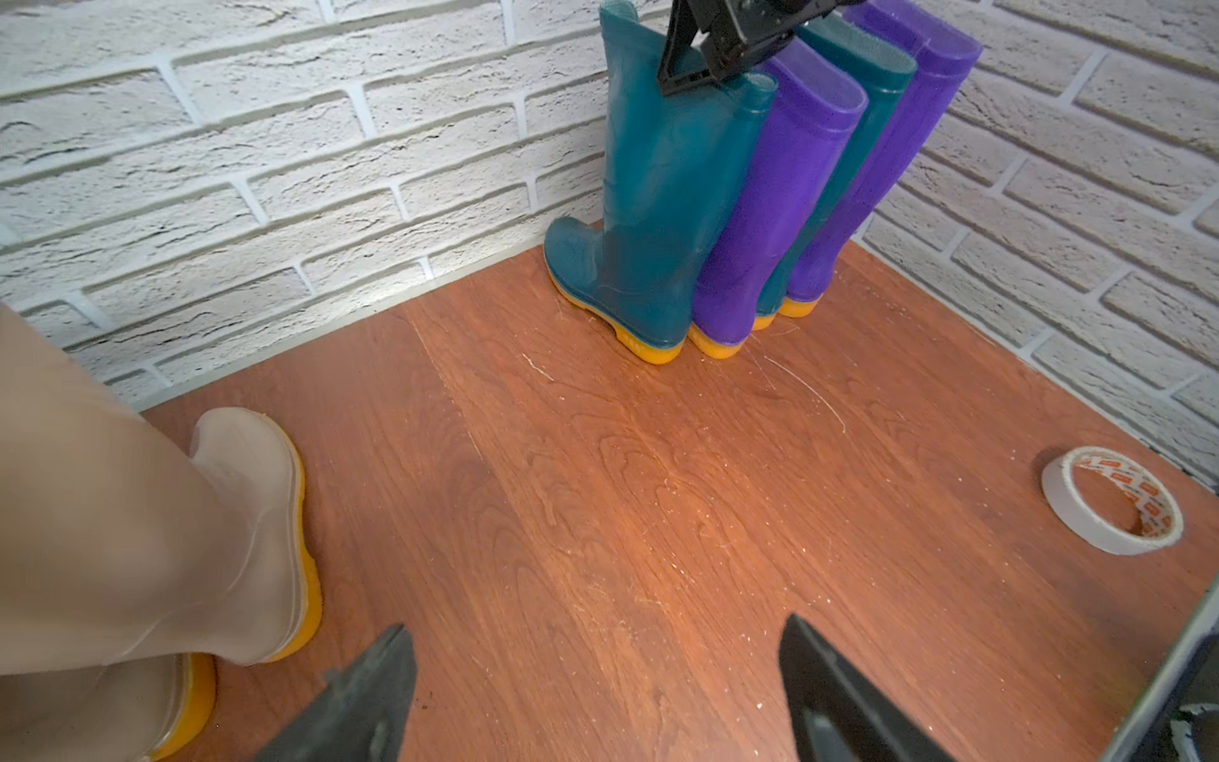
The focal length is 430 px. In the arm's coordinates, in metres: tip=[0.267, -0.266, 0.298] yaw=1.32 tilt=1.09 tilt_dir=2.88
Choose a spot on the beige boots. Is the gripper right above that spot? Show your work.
Beige boots: pixel (243, 528)
Where the gripper would land: (595, 696)
Offset right in the picture ≈ -0.260 m
Offset up in the picture ≈ 0.096 m
Picture right, in the arm's axes = (cos(yaw), sin(yaw)) = (cos(1.32), sin(1.32)) = (0.248, 0.969)
Picture up, in the arm's axes = (-sin(yaw), cos(yaw)) = (-0.969, 0.248)
Move = offset right × picture right + offset up × picture up = -0.260 × (0.248, 0.969) + 0.096 × (-0.969, 0.248) = (-0.158, -0.228) m
Target = tip + move = (0.267, -0.266) + (-0.158, -0.228) = (0.109, -0.494) m
Distance to move = √((-0.158)² + (-0.228)²) = 0.277 m
Lined up (within 0.02 m)? 0.277 ≥ 0.02, so no
